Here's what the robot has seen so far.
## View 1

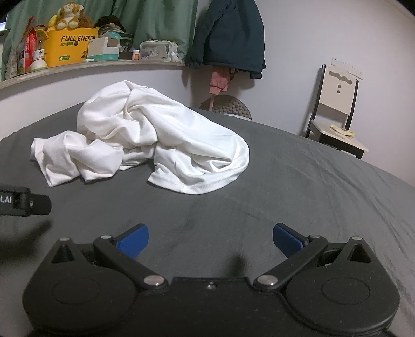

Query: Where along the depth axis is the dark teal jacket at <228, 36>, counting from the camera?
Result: Looks like 102.0 centimetres.
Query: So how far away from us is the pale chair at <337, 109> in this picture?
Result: Depth: 130.3 centimetres.
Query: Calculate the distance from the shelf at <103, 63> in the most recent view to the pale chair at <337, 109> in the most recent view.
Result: They're about 167.5 centimetres apart.
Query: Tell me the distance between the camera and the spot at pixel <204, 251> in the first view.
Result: About 18.7 centimetres from the camera.
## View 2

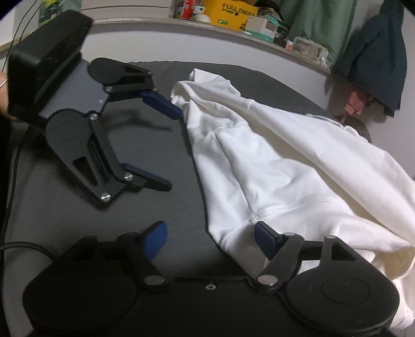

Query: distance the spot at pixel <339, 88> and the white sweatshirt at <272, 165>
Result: About 163.3 centimetres.
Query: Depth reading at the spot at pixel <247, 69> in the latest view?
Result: About 69.6 centimetres.
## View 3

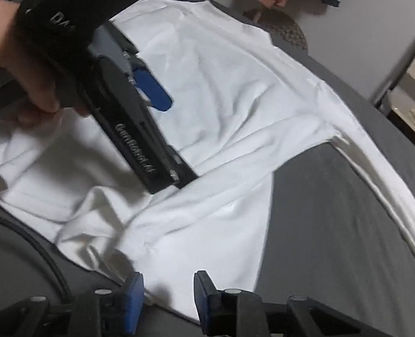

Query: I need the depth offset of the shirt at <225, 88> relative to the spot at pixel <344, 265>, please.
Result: The gap is 12.1 centimetres.
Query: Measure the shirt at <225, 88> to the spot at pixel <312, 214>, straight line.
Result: Looks like 19.1 centimetres.
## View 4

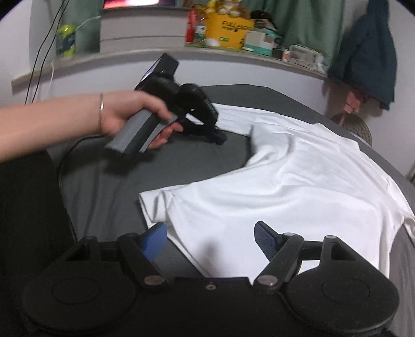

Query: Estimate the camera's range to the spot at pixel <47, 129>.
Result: About 17.4 centimetres.
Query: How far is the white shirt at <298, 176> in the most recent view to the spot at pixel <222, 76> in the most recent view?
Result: I get 60.6 centimetres.
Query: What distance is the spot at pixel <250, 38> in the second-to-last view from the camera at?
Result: Roughly 55.6 centimetres from the viewpoint.
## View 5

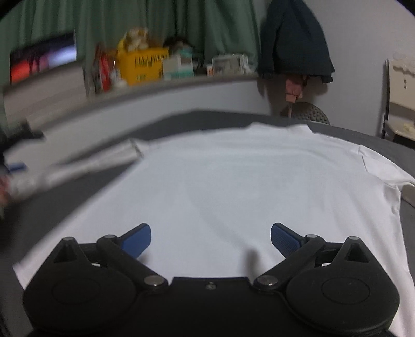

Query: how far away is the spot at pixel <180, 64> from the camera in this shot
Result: I'd estimate 102.1 centimetres.
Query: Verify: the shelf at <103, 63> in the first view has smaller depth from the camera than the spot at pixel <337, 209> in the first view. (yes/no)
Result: No
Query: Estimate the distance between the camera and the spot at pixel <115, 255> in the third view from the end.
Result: Approximately 16.5 centimetres.
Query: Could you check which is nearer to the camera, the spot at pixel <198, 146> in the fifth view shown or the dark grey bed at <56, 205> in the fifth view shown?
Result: The nearer one is the dark grey bed at <56, 205> in the fifth view shown.
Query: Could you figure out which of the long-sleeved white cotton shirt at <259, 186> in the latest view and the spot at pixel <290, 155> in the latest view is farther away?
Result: That's the spot at pixel <290, 155> in the latest view.
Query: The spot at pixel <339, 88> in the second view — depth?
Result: The depth is 121.2 centimetres.
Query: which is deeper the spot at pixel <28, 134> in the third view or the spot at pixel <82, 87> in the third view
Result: The spot at pixel <28, 134> in the third view.
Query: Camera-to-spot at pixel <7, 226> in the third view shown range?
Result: 15.0 centimetres from the camera.
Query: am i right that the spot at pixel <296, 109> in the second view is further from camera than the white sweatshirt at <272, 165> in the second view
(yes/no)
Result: Yes
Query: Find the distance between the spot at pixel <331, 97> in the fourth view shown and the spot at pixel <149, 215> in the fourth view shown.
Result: About 186.0 centimetres.
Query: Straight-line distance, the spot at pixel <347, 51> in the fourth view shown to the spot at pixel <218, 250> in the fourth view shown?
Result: My estimate is 156.3 centimetres.
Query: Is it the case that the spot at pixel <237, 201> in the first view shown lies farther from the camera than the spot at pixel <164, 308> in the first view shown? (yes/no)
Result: Yes
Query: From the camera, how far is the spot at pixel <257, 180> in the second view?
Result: Looks like 16.7 centimetres.
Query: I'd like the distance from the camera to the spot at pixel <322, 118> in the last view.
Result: About 143.7 centimetres.
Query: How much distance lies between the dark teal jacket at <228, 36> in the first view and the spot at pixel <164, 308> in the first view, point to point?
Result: I'd say 140.1 centimetres.
